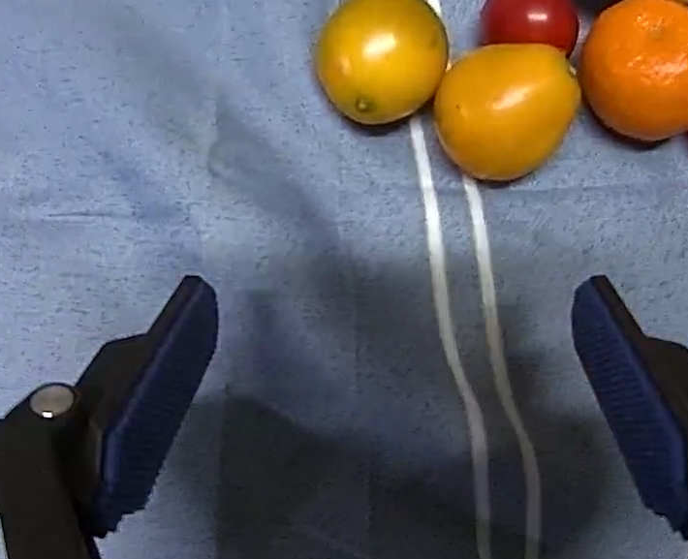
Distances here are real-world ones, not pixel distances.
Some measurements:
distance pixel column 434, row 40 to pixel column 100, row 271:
5 inches.
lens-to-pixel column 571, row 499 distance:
6 inches.
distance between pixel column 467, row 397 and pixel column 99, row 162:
5 inches.
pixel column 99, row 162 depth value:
7 inches.
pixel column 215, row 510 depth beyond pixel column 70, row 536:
4 inches.
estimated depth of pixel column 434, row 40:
6 inches.
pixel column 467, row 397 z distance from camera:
6 inches.
